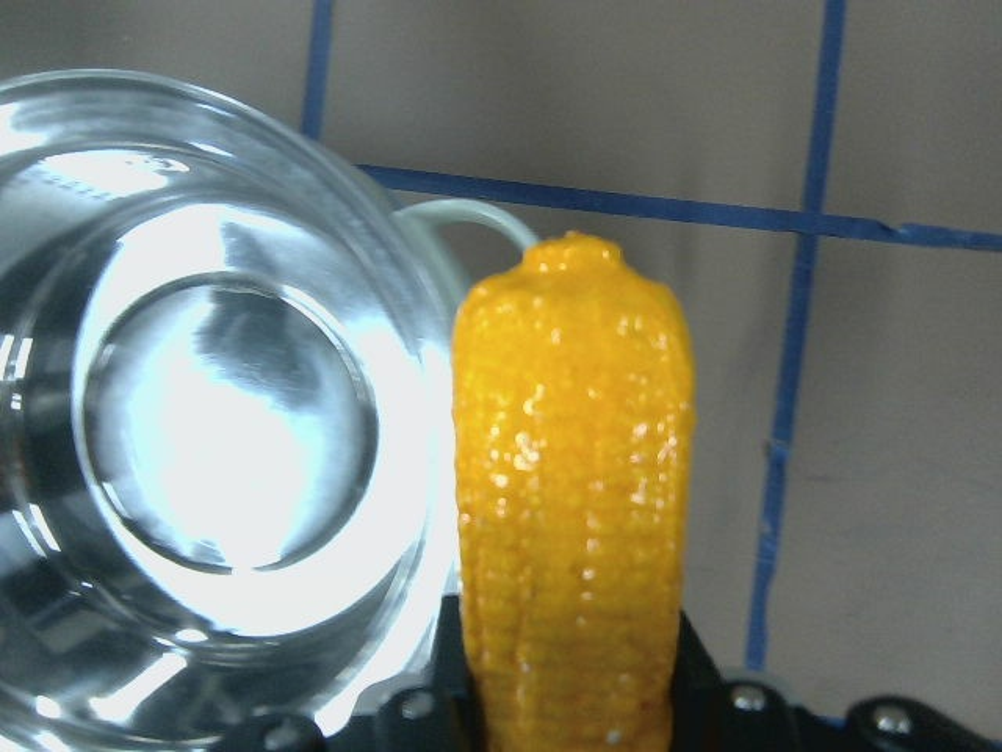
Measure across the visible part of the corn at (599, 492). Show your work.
Physical size ~ 4.2 cm
Edge pixels: (457, 492), (686, 492)
Size in pixels = 686 - 457 = 229 px
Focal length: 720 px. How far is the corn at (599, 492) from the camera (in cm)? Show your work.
Distance from the camera = focal length * physical size / size in pixels = 720 * 4.2 / 229 = 13.2 cm
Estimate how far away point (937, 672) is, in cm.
34.4
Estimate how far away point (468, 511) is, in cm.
13.5
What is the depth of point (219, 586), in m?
0.317
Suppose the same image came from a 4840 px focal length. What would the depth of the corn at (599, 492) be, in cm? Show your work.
Distance from the camera = focal length * physical size / size in pixels = 4840 * 4.2 / 229 = 88.8 cm
